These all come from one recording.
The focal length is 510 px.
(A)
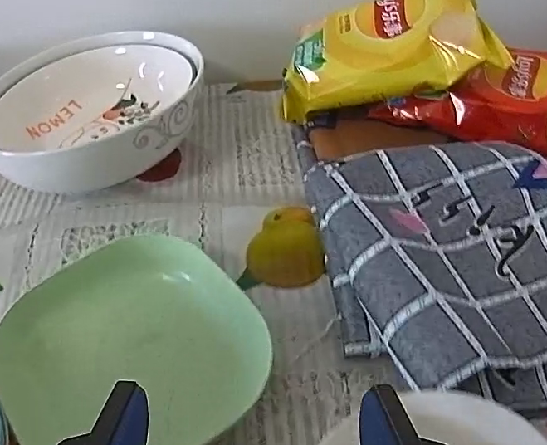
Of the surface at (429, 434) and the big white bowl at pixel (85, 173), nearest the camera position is the surface at (429, 434).
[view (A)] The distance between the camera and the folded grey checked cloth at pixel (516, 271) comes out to 11.1 inches.
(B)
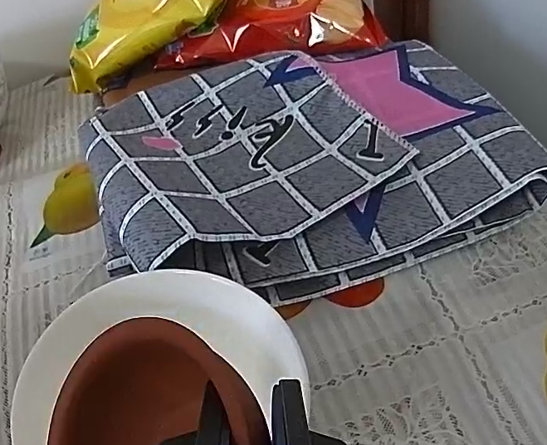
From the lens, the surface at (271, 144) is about 12.6 inches away.
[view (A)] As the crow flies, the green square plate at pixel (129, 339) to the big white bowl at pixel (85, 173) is 4.9 inches.
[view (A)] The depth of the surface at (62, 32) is 18.0 inches.
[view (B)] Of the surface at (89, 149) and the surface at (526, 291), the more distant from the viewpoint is the surface at (89, 149).
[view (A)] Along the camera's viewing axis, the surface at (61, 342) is 11.3 inches out.
